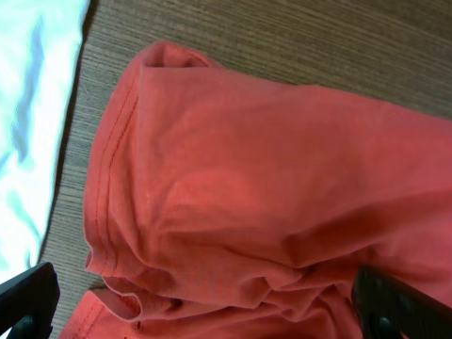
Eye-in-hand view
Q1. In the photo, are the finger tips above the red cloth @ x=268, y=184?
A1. No

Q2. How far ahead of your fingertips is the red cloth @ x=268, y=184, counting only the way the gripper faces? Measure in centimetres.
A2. ~9.7 cm

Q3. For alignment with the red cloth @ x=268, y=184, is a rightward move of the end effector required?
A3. Yes

